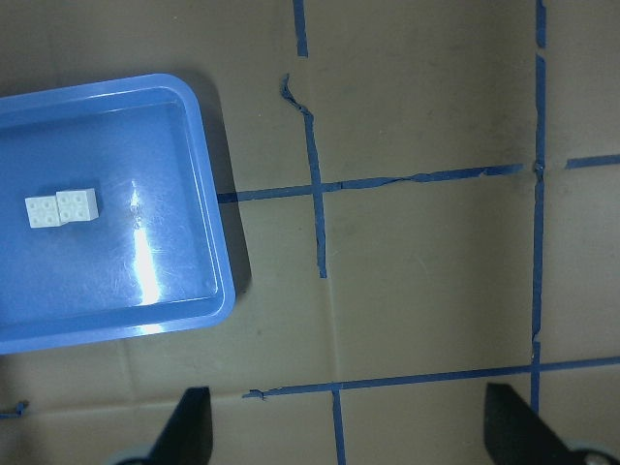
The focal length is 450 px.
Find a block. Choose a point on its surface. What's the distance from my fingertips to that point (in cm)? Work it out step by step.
Where the fingertips would meet: pixel (345, 394), depth ≈ 16.0 cm
Block: pixel (42, 208), depth ≈ 47.2 cm
Forward = object depth − fingertip depth = 47.2 − 16.0 = 31.2 cm
Right of the fingertips ≈ -29.5 cm
Down from the fingertips ≈ -8.3 cm
Distance = √(forward² + right² + down²) = √(31.2² + (-29.5)² + (-8.3)²) = 43.7 cm
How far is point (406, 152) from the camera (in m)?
0.474
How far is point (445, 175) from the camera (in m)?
0.480
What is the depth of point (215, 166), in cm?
48.0
